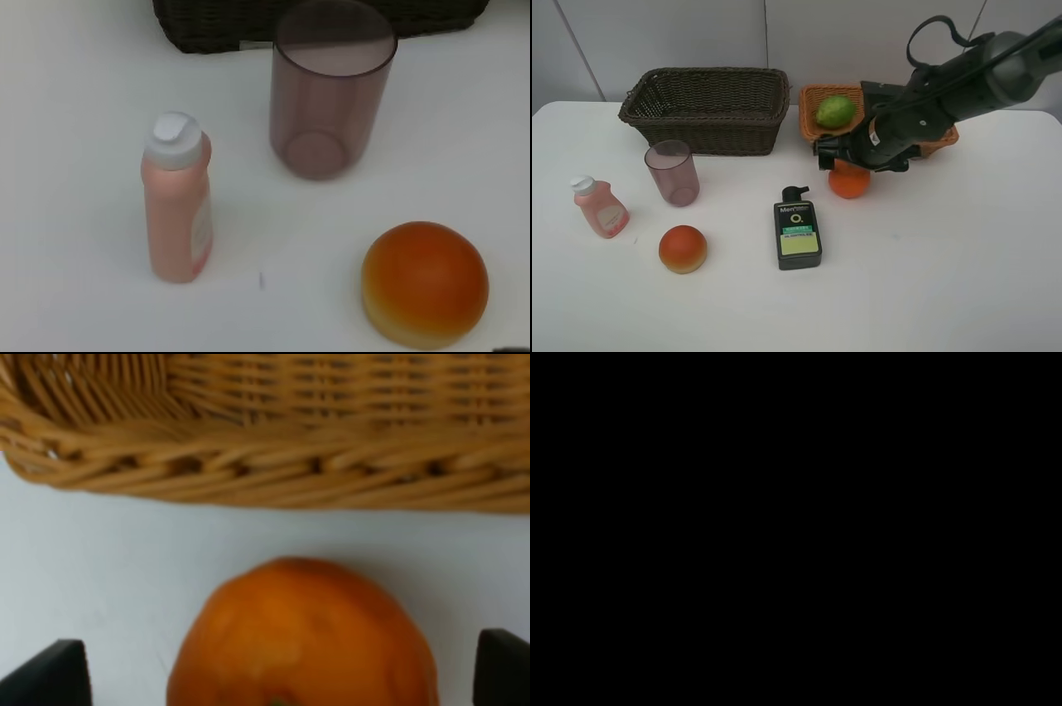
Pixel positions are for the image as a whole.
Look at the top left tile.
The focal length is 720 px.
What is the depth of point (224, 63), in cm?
52.8
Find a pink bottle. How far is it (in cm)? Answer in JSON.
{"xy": [179, 202], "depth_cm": 35.2}
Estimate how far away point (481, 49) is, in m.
0.545
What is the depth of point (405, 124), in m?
0.498
